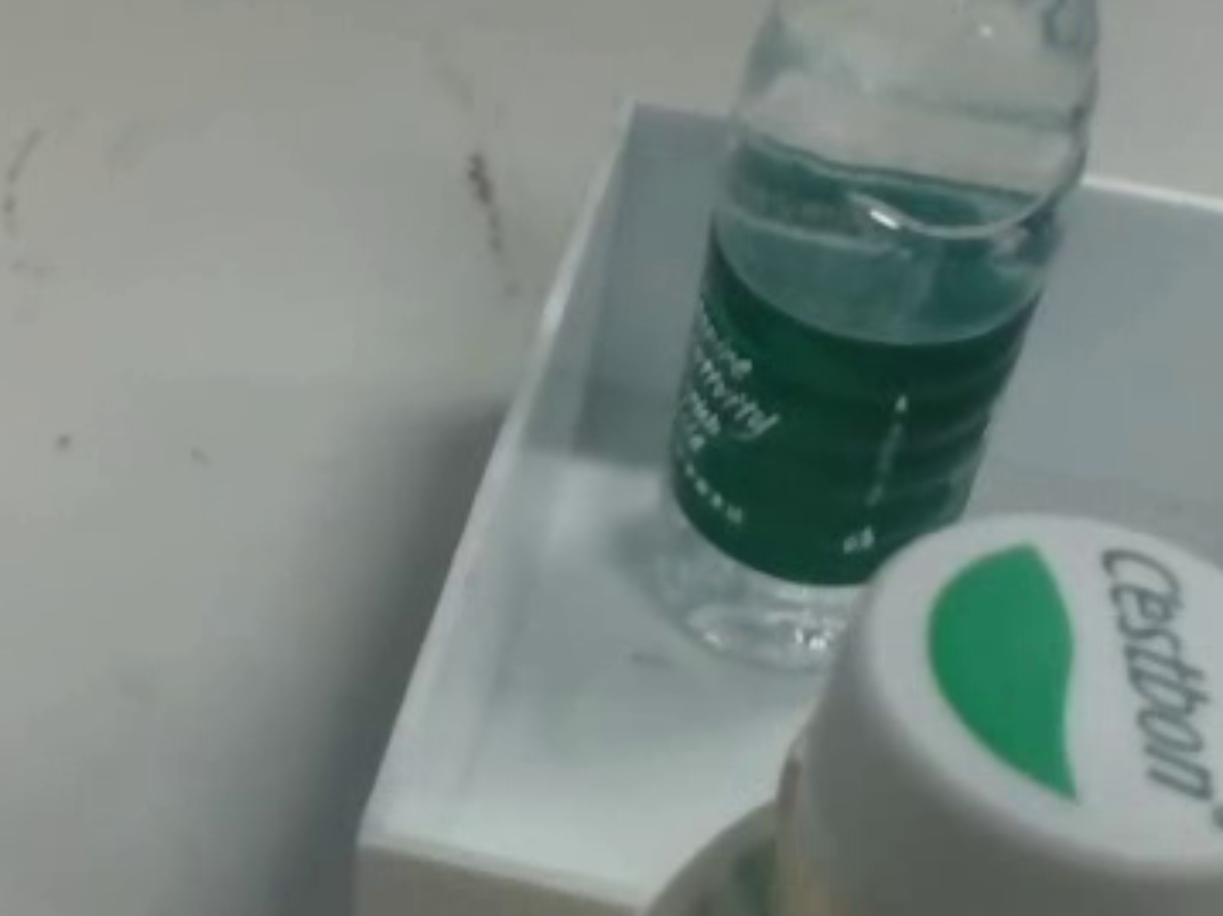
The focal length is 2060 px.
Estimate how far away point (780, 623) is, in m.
0.398
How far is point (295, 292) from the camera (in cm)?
48.7
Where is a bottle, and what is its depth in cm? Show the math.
Position in the image: (910, 117)
Edge pixels: (716, 227), (1037, 296)
Apparent span = √((1037 - 716)² + (296 - 227)²) = 328 px
True span ≈ 5.5 cm
Depth = focal length × true span / apparent span = 2060 × 5.5 / 328 = 34.5 cm
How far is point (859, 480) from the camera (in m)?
0.366
